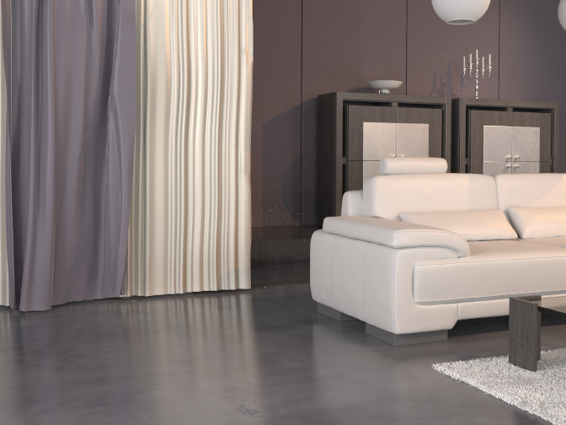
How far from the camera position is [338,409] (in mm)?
2526

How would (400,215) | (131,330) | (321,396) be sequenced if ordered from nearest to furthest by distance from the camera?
(321,396) → (131,330) → (400,215)

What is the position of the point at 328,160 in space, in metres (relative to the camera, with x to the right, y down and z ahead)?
(0.36, -0.42, 5.95)

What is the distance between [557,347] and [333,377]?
44.4 inches

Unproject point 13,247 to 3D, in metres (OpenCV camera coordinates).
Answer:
(-1.46, 0.19, 4.10)

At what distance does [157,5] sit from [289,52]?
5.80ft

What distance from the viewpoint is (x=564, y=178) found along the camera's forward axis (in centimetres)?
449

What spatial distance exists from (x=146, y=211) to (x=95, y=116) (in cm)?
63

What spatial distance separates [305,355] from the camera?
10.6 feet

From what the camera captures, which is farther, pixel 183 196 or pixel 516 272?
pixel 183 196

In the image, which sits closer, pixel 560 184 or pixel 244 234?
pixel 560 184

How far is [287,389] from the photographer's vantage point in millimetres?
2752

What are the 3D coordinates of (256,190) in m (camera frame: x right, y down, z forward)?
(-0.21, -0.17, 6.01)

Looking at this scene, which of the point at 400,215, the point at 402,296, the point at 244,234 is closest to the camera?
the point at 402,296

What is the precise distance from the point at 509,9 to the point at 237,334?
4682mm

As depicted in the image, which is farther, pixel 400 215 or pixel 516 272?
pixel 400 215

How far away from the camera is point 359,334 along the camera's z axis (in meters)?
3.61

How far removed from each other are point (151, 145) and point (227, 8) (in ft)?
3.24

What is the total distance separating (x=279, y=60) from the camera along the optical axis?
601 centimetres

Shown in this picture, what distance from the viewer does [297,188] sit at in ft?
20.2

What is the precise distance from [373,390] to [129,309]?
190cm

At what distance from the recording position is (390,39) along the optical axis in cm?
638

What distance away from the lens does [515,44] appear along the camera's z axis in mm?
6870
